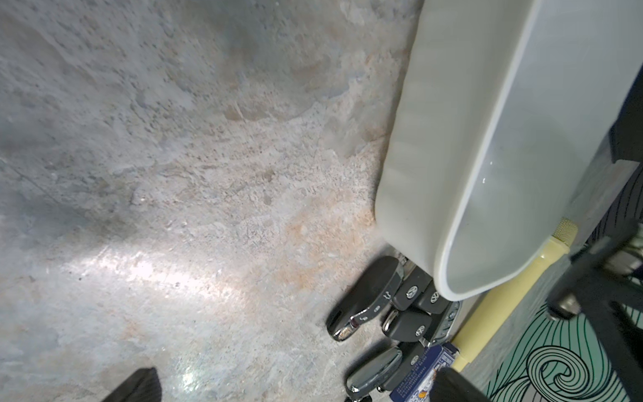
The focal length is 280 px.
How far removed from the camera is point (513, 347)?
70.3 centimetres

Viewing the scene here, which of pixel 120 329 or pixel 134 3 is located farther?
pixel 120 329

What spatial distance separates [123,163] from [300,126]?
0.083m

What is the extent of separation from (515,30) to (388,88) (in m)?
0.064

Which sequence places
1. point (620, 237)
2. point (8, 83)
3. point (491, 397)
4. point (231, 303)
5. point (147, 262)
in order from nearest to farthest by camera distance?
1. point (8, 83)
2. point (147, 262)
3. point (231, 303)
4. point (620, 237)
5. point (491, 397)

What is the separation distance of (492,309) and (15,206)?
0.475 metres

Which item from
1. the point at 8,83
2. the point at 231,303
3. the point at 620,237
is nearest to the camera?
the point at 8,83

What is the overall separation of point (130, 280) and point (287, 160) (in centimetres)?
9.5

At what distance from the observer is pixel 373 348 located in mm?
285

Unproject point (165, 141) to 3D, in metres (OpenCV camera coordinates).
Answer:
(-0.066, -0.023, 0.113)

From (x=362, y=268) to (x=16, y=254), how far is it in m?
0.201

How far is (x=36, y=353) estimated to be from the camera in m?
0.106

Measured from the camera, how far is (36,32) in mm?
82

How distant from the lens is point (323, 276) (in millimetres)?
201

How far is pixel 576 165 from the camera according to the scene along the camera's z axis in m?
0.274

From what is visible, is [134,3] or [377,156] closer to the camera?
[134,3]

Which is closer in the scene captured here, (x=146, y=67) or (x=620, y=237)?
(x=146, y=67)

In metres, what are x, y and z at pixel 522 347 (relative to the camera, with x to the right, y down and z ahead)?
(0.483, 0.335, 0.708)

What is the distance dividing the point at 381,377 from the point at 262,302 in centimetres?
17.1

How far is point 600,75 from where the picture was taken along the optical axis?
25.0cm

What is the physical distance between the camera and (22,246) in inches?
3.69

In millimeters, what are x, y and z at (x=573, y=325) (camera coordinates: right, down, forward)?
(573, 270, 684)

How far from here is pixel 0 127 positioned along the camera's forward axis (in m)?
0.082
